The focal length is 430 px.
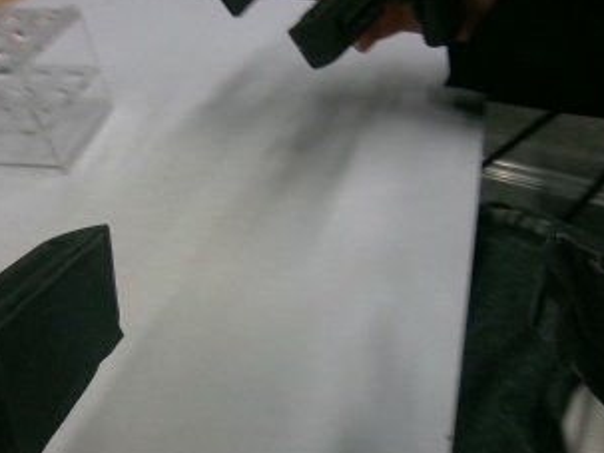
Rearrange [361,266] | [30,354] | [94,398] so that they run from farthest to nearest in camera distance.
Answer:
[361,266], [94,398], [30,354]

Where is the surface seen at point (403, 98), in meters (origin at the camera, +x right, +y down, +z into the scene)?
(0.076, -0.096, 0.328)

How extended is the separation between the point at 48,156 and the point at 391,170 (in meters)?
0.216

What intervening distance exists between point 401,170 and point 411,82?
0.364ft

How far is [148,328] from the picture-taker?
193 mm

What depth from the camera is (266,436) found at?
163 mm

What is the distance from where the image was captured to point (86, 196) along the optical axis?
252 mm

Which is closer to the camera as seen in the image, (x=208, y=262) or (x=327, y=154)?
(x=208, y=262)

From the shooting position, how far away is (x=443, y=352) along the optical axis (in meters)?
0.188

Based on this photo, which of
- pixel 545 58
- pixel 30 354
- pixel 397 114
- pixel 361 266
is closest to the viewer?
pixel 30 354

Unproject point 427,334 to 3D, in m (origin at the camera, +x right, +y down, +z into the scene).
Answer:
(0.055, 0.048, 0.193)

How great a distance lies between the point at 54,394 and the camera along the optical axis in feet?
0.223

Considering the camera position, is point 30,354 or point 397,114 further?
point 397,114

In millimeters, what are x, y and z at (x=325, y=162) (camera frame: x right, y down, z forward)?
(15, -40, 276)

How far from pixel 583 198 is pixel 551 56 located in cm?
90.5

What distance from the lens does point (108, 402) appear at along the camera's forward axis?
0.169 m

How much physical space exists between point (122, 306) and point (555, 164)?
129.7 cm

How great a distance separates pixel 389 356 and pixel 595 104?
0.707 feet

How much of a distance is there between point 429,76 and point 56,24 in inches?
10.57

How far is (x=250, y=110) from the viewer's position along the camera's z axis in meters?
0.316

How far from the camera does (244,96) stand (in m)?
0.329

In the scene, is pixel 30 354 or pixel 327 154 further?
pixel 327 154

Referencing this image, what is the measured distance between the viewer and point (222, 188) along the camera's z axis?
259mm
